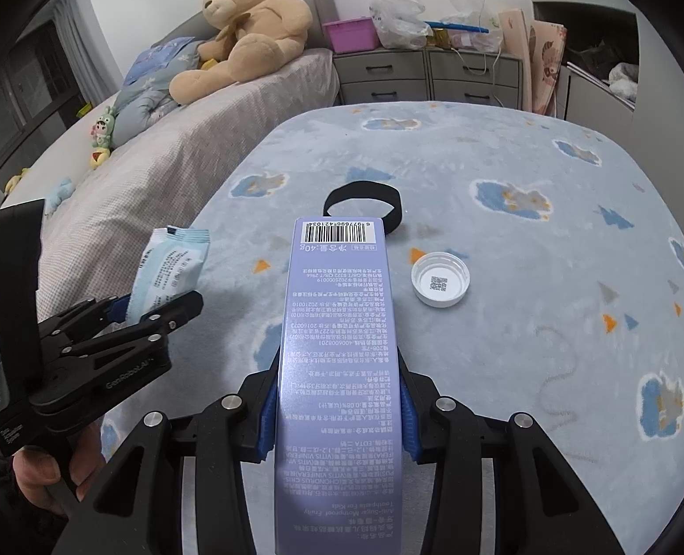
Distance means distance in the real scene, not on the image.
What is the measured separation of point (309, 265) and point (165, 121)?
1.087 metres

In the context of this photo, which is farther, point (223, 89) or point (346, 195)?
point (223, 89)

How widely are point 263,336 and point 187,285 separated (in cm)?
6.7

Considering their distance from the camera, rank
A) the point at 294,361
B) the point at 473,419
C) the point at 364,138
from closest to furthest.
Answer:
the point at 473,419, the point at 294,361, the point at 364,138

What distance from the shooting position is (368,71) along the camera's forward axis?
104.2 cm

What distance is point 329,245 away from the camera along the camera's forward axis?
0.401 ft

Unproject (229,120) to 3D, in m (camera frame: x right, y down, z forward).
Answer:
(-0.292, -0.413, 0.578)

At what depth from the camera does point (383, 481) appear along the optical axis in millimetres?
71

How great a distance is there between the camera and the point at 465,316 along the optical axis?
16.5cm

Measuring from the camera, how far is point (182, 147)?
467 millimetres

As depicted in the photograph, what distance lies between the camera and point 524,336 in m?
0.145

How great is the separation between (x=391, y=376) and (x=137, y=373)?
116mm

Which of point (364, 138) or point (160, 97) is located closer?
point (364, 138)

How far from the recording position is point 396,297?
0.185 metres

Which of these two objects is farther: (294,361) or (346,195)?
(346,195)

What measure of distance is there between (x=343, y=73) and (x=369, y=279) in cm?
141.0

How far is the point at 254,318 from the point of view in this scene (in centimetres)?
20.0

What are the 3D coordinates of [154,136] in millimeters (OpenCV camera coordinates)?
(-517, -397, 539)

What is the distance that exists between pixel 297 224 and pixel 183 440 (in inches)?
4.15

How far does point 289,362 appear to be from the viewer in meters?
0.094

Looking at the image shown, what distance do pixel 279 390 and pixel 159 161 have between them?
1.857 feet

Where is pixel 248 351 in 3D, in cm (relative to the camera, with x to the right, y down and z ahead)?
(-6.9, 5.4, 18.5)

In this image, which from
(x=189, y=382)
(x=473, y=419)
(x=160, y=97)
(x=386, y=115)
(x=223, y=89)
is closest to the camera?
(x=473, y=419)
